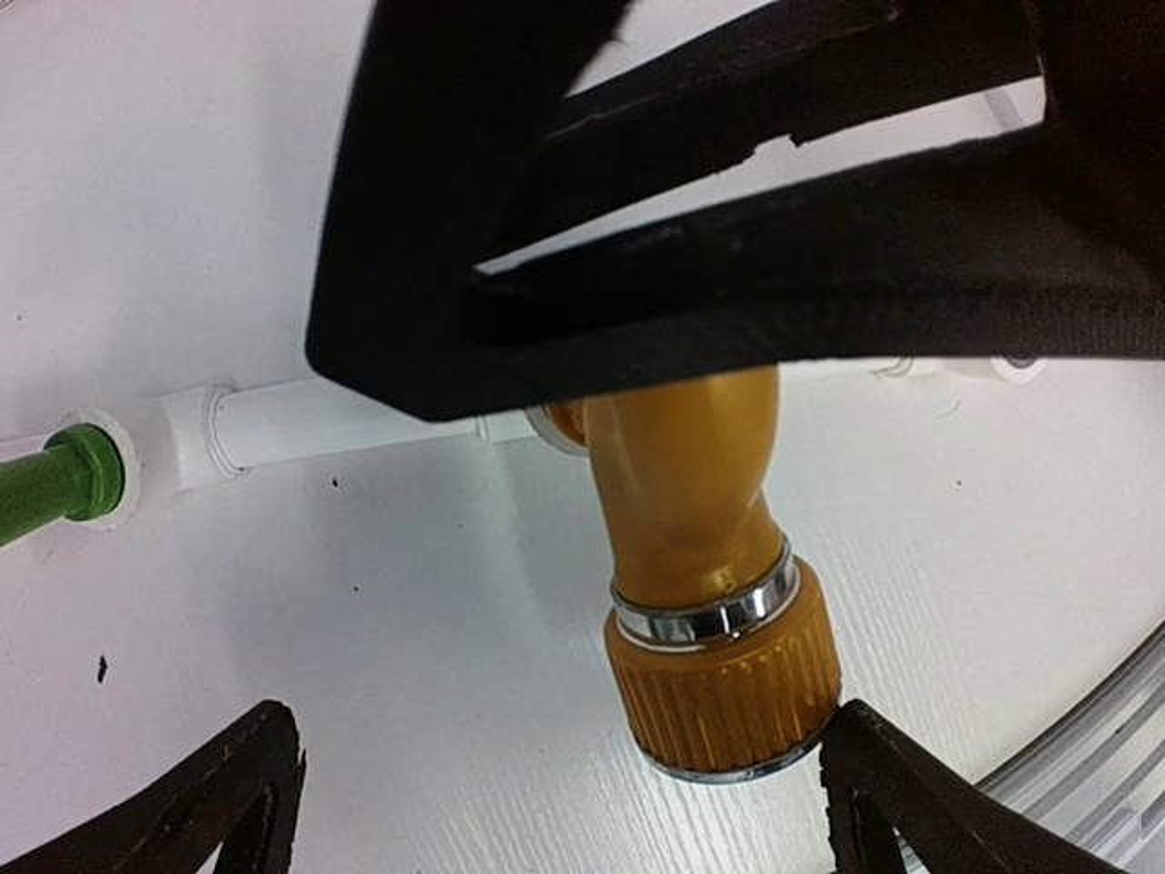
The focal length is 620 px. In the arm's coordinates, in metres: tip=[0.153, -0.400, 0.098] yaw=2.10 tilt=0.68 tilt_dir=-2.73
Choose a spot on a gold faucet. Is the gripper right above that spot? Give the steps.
Gold faucet: at (721, 654)
Spot straight below the gripper: (539, 656)
Offset right in the image ≈ 0.021 m
Offset up in the image ≈ 0.017 m
Image right, in the arm's axes = (cos(yaw), sin(yaw)) = (cos(2.10), sin(2.10)) = (-0.505, 0.863)
Image up, in the arm's axes = (-sin(yaw), cos(yaw)) = (-0.863, -0.505)
Move = offset right × image right + offset up × image up = 0.021 × (-0.505, 0.863) + 0.017 × (-0.863, -0.505) = (-0.025, 0.010) m
Target = tip + move = (0.153, -0.400) + (-0.025, 0.010) = (0.128, -0.390) m
Distance to move = √((-0.025)² + 0.010²) = 0.027 m
Lined up (within 0.02 m)? 0.027 ≥ 0.02, so no
